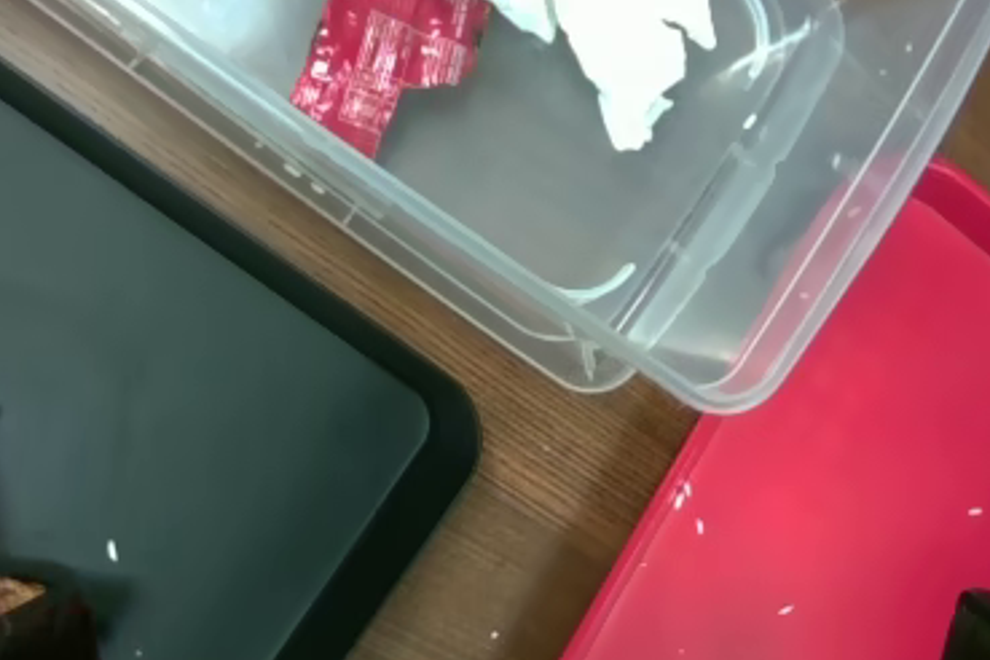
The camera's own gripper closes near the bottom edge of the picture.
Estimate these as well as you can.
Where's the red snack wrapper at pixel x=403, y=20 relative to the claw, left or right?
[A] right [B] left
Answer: [B] left
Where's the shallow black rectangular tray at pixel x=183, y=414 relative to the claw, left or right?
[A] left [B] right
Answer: [A] left
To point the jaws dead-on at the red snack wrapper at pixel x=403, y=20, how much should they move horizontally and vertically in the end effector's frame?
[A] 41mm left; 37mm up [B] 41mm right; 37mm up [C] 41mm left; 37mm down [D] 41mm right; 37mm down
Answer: [A] 41mm left; 37mm up
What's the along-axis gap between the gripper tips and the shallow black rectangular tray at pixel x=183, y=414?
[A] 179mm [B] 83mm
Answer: [A] 179mm
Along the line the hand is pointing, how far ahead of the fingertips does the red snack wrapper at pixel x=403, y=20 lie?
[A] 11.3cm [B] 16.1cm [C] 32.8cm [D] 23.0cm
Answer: [D] 23.0cm
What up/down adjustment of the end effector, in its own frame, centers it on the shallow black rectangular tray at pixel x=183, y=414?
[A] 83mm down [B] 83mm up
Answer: [A] 83mm down
